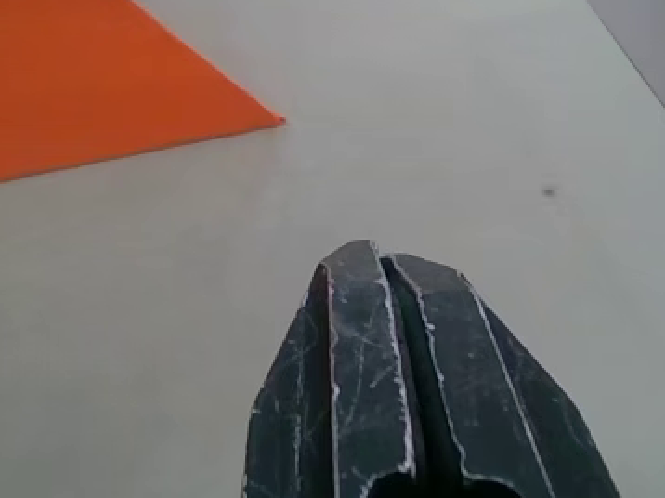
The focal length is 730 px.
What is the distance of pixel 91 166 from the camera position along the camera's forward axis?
7.36 inches

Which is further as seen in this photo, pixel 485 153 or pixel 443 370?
pixel 485 153

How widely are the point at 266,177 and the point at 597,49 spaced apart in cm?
14.2

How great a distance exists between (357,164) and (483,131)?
0.047 m

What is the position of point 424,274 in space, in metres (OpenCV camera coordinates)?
(0.010, 0.003, 0.081)

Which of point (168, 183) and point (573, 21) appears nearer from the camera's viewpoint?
point (168, 183)

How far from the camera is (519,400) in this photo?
0.065 metres

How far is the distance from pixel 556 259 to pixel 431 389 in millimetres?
158

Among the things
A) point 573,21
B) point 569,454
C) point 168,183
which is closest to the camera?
point 569,454

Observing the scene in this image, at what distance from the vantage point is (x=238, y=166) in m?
0.197

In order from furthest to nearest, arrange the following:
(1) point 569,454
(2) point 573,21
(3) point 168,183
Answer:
(2) point 573,21 → (3) point 168,183 → (1) point 569,454

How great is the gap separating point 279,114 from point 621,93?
128mm

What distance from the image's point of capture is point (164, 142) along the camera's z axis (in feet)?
0.632

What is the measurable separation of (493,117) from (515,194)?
2.8cm

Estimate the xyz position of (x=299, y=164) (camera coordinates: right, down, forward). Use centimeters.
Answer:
(-0.9, -2.4, 20.3)

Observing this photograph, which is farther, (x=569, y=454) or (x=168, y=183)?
(x=168, y=183)

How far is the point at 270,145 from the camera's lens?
0.665ft

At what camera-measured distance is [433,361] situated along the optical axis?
0.223 feet

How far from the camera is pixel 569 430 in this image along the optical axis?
6.4 centimetres

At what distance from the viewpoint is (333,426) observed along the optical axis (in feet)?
0.202

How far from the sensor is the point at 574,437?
0.209 feet

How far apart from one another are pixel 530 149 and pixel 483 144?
0.017m

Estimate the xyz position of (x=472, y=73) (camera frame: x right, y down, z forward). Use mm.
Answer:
(47, -58, 237)
